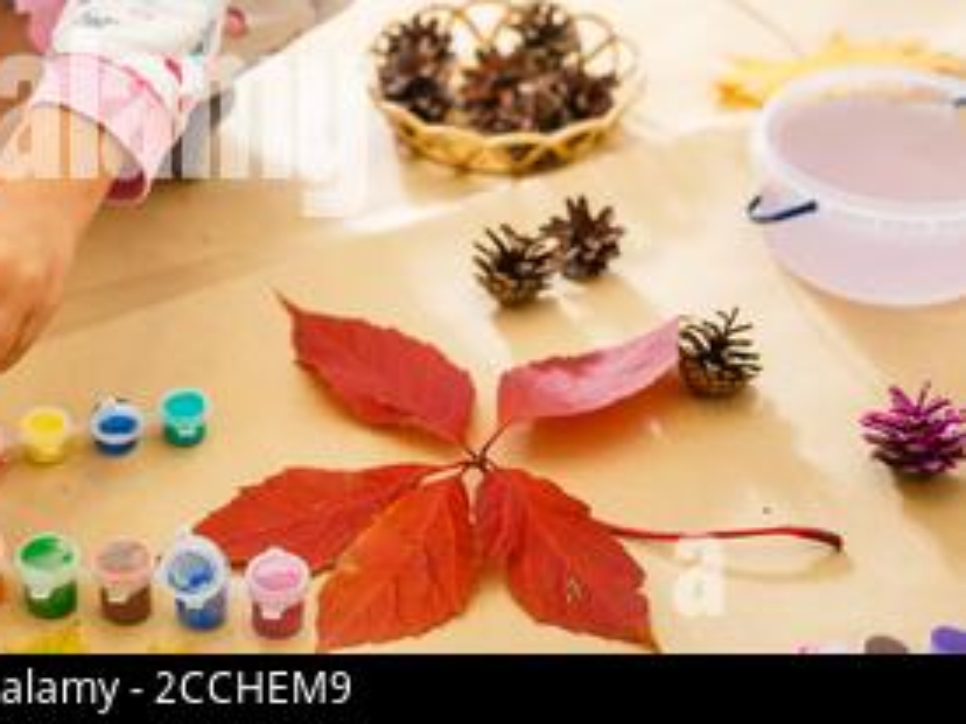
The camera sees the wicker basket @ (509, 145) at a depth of 184.1 centimeters.
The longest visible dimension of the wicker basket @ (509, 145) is 15.6 centimeters.
